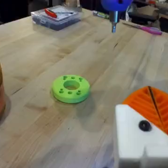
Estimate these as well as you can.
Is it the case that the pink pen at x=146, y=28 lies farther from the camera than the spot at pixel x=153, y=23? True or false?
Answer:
false
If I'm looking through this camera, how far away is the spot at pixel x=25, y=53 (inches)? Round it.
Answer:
About 21 in from the camera.
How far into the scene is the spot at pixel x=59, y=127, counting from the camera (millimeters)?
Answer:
Close to 336 mm.
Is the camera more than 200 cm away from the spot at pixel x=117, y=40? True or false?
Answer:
false
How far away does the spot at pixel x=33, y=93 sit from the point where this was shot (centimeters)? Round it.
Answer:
Approximately 41 cm.
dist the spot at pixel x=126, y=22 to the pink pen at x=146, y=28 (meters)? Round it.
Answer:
Somewhere around 0.12 m.
